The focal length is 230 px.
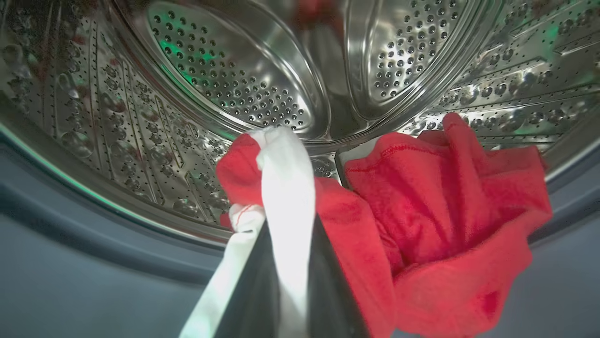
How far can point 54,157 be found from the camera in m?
0.13

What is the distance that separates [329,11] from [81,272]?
36.3 cm

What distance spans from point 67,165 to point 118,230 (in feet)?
0.17

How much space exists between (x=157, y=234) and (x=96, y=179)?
55 millimetres

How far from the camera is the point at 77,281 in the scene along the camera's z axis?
10.6cm

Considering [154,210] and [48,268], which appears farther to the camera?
[154,210]

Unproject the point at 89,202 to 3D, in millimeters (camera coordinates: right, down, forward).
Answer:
(-128, 13, 133)

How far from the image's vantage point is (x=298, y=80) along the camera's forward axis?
36.8 centimetres

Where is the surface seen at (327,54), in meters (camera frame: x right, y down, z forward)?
(0.040, -0.187, 0.335)

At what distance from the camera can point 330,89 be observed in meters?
0.36

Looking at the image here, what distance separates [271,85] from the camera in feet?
1.20

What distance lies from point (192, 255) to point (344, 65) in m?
0.32

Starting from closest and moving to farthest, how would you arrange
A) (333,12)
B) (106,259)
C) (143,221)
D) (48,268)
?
1. (48,268)
2. (106,259)
3. (143,221)
4. (333,12)

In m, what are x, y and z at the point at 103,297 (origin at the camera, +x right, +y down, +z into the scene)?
(-0.099, 0.058, 0.109)

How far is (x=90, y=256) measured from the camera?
0.12 metres

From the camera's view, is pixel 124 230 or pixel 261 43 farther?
pixel 261 43

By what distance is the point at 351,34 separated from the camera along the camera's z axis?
0.31 meters

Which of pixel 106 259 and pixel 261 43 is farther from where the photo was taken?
pixel 261 43

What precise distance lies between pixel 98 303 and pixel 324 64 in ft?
1.19

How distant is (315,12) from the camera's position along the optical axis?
0.986 feet

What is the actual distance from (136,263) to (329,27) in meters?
0.35

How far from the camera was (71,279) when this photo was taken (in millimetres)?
104

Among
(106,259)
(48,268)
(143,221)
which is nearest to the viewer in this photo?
(48,268)
